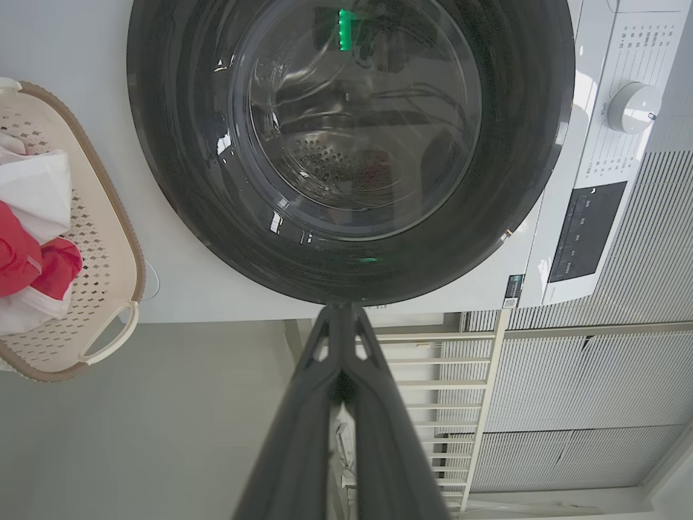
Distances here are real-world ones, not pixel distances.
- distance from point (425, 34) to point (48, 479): 0.779 m
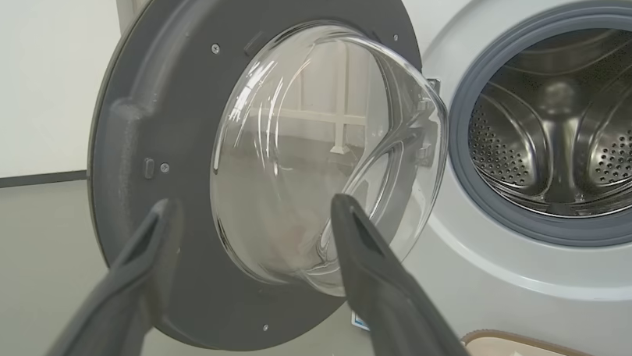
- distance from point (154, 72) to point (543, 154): 0.895 m
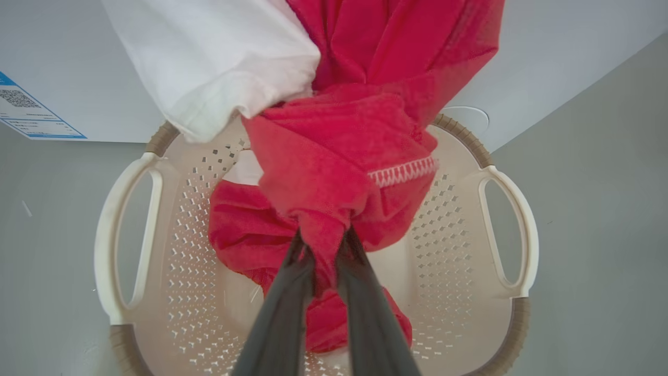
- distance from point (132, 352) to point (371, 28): 0.233 m
